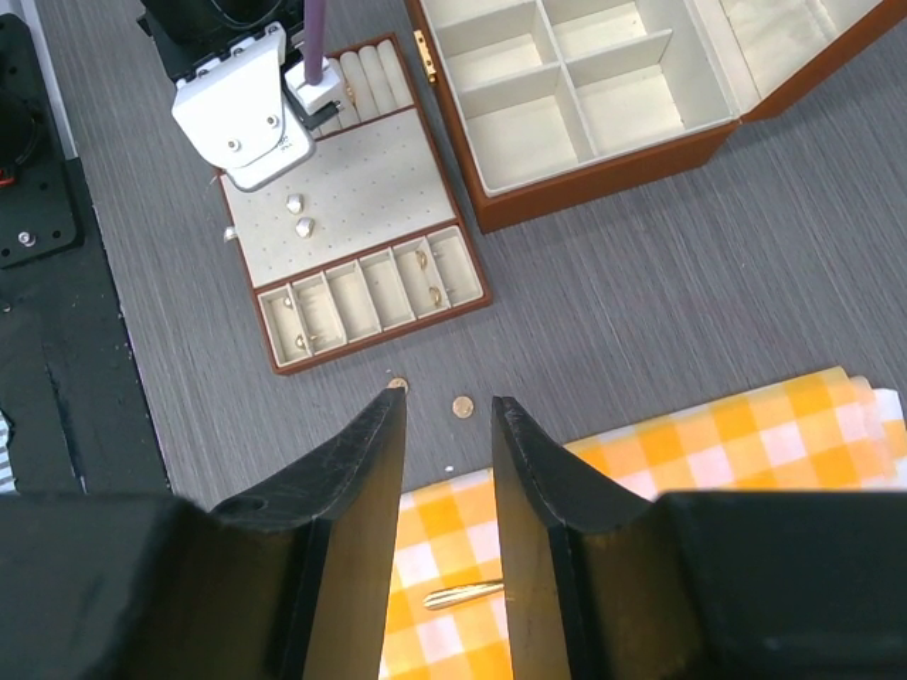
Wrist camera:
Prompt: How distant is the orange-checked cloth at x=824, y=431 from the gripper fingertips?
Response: approx. 33.5 cm

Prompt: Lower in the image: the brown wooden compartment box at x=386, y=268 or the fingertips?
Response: the fingertips

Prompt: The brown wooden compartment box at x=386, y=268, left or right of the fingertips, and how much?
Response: left 4.7 cm

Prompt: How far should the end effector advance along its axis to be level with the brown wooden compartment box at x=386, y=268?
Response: approx. 20.7 cm

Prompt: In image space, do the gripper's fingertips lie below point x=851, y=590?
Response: no

